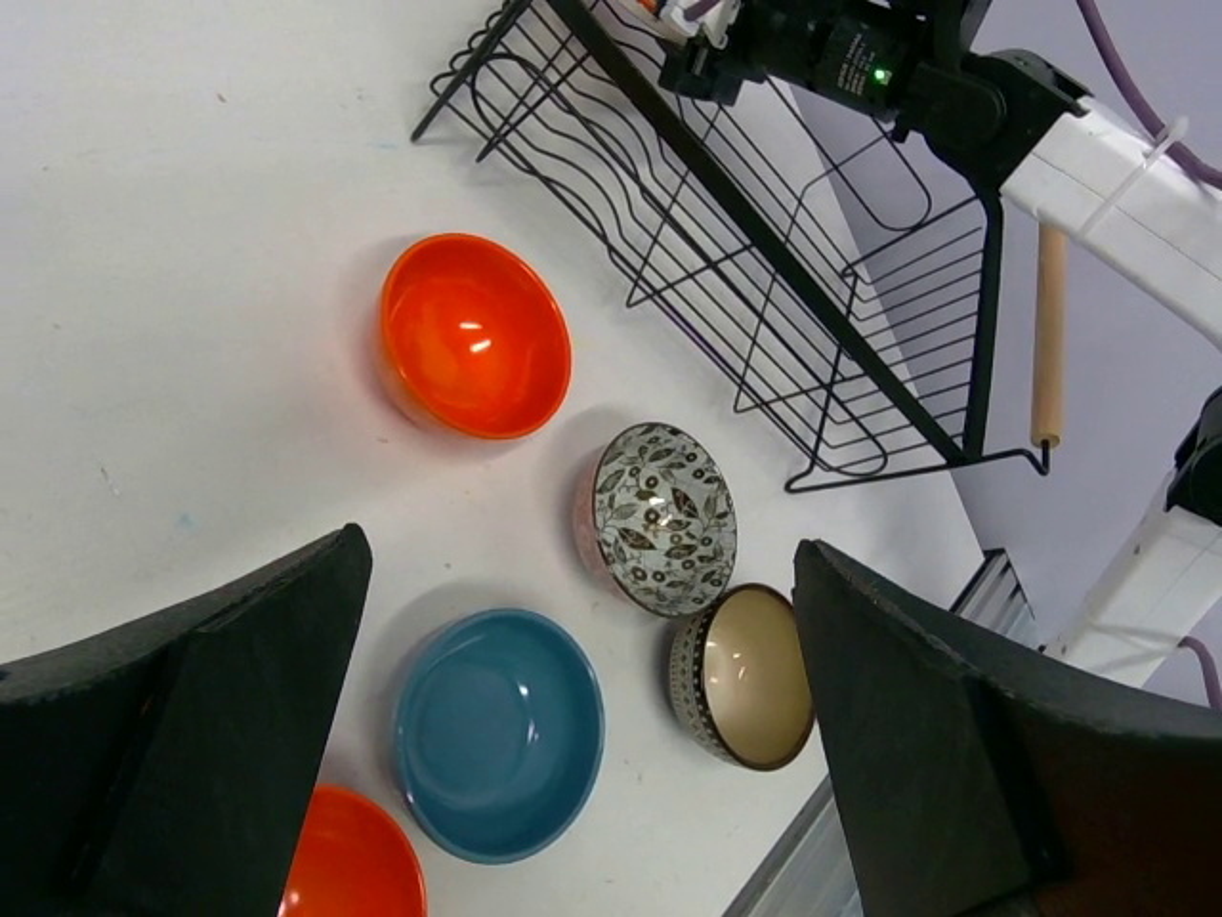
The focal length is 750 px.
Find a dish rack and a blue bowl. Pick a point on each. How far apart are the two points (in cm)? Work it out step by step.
Dish rack: at (732, 214), depth ≈ 40.5 cm
Blue bowl: at (499, 717), depth ≈ 39.5 cm
Difference in the image plane ≈ 29.7 cm
Depth difference = 40.5 - 39.5 = 1.0 cm
Straight-line distance = √(difference in the image plane² + depth difference²) = √(29.7² + 1.0²) = 29.7 cm
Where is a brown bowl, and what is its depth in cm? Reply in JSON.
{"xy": [739, 688], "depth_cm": 50.5}
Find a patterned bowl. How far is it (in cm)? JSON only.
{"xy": [655, 526], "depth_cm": 49.5}
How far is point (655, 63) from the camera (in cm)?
59.9
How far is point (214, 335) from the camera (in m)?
0.35
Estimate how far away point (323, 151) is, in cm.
41.4
